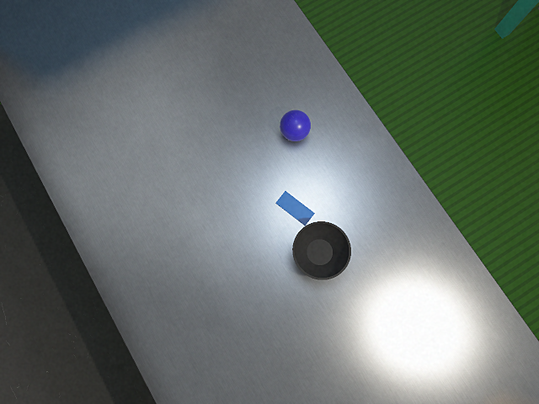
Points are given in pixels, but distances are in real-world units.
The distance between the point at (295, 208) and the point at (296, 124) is 14.8 centimetres.
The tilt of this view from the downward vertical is 12°.
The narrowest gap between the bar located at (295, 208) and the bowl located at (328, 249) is 2.1 centimetres.
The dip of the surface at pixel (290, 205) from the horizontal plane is 0°.
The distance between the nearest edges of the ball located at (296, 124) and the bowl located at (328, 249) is 15.4 centimetres.
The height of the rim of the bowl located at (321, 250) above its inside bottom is 3.7 centimetres.
